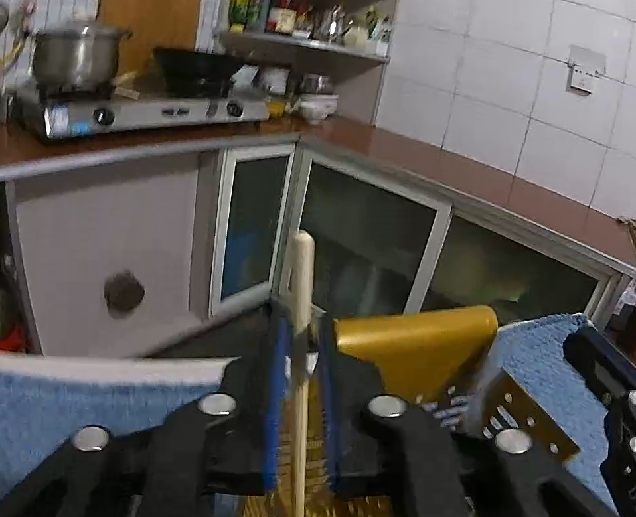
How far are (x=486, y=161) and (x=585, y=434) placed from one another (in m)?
1.35

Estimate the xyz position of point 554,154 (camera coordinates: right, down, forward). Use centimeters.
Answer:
(89.7, -37.4, 132.6)

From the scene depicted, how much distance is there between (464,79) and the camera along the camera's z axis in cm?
145.3

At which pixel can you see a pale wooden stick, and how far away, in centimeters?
(301, 375), 12.0 centimeters

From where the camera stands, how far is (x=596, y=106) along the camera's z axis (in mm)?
1169

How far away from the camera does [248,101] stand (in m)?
1.17

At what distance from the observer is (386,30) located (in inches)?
60.28

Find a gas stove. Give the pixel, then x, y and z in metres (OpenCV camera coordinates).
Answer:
[142, 113], at (-0.428, -0.350, 0.890)

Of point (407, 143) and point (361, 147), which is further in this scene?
point (407, 143)

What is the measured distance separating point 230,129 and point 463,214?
2.290ft

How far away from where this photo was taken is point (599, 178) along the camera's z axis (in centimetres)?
124.1

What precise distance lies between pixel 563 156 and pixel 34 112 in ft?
5.53

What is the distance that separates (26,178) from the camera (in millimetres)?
687

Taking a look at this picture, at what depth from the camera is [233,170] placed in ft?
3.75

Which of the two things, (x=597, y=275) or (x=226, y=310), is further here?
(x=226, y=310)

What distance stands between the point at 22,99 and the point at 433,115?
1.49 m

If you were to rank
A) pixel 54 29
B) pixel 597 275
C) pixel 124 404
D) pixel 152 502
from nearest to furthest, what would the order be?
pixel 152 502, pixel 124 404, pixel 54 29, pixel 597 275

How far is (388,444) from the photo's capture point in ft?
0.23

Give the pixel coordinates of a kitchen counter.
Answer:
(434,162)

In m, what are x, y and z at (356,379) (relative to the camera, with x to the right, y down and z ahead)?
(0.009, 0.027, 0.088)
